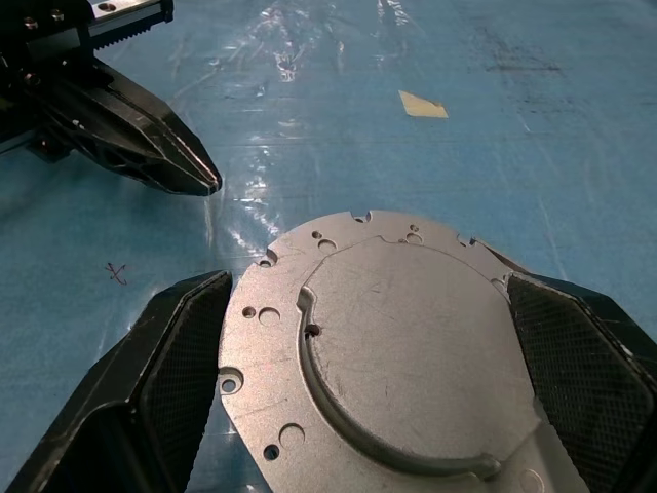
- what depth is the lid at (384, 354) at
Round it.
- 9cm
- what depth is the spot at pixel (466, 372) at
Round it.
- 8cm
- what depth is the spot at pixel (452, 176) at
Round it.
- 20cm
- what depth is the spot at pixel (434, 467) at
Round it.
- 7cm
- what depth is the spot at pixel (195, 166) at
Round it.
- 14cm
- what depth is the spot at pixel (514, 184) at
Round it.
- 20cm
